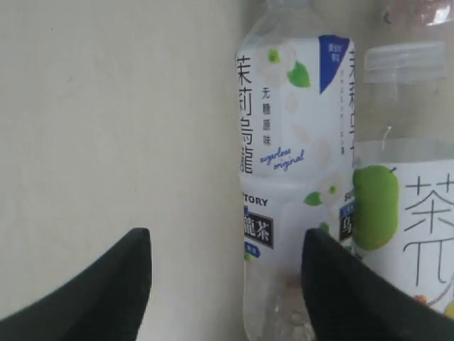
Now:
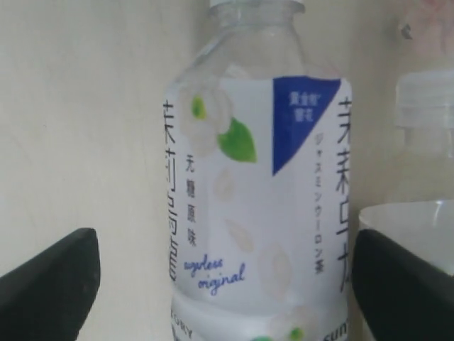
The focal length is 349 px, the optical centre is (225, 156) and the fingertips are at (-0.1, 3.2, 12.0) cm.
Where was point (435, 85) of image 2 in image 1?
[390, 55]
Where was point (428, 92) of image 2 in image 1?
[384, 59]
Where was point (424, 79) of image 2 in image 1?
[383, 51]
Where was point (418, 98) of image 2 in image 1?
[378, 63]
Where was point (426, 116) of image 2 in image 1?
[383, 75]
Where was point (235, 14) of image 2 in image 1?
[278, 0]
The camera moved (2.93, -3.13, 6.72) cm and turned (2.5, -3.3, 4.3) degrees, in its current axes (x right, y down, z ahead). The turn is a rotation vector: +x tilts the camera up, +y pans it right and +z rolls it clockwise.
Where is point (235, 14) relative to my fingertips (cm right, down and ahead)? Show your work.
In image 1: (278, 0)
Lens distortion: small
Without the rotation = (278, 0) rotated by (-2.5, 3.3, -4.3) degrees = (286, 12)
Parallax in x = 286 - 235 = 51 px
Pixels from centre = 286 - 225 = 61 px
Depth = (focal length * move right - pixels from centre * move ahead) / parallax = (349 * 2.93 - 61 * 6.72) / 51 = (1022.57 - 409.92) / 51 = 612.65 / 51 = 12.0 cm
Right of the camera = (x - centre x) * depth / focal length = (235 - 225) * 12.0 / 349 = 0.3 cm
Down from the camera = (y - centre y) * depth / focal length = (14 - 156) * 12.0 / 349 = -4.9 cm
Offset = (right, down, depth) - fingertips = (0.3, -4.9, 12.0) - (-0.1, 3.2, 12.0) = (0.4, -8.1, 0.0) cm
Between the fingers? no
